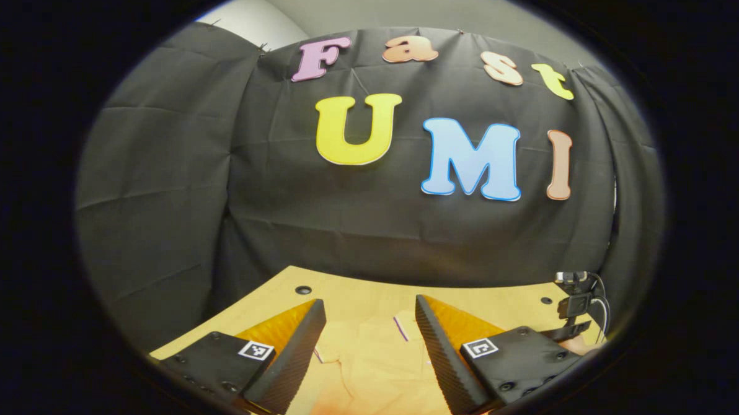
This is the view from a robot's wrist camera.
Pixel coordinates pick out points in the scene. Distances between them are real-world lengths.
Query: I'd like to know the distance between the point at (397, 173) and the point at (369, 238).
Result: 22.3 centimeters
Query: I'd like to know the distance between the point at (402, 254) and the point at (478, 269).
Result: 24.4 centimeters
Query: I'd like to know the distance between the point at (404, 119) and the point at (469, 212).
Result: 34.3 centimeters
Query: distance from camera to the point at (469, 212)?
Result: 50.0 centimeters
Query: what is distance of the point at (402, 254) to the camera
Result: 54.7 centimeters
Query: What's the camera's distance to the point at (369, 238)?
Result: 56.0 centimeters
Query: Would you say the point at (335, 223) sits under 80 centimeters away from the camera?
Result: Yes
